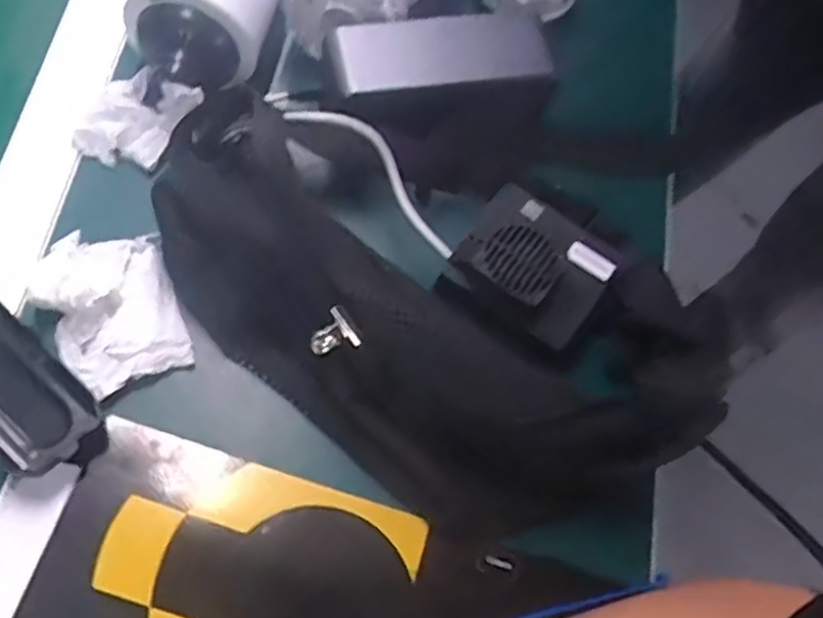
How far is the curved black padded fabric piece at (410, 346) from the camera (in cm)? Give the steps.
Opposite edges: (178, 125), (678, 457)
True size ≈ 29.4 cm
Size in pixels = √((678 − 178)² + (457 − 125)²) = 600 px
Focal length ≈ 760 px
Distance from the camera = focal length × true size / size in pixels = 760 × 29.4 / 600 = 37.2 cm
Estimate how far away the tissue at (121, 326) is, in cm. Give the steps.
Opposite edges: (77, 229), (136, 379)
True size ≈ 8.1 cm
Size in pixels = √((136 − 77)² + (379 − 229)²) = 161 px
Distance from the camera = focal length × true size / size in pixels = 760 × 8.1 / 161 = 38.2 cm
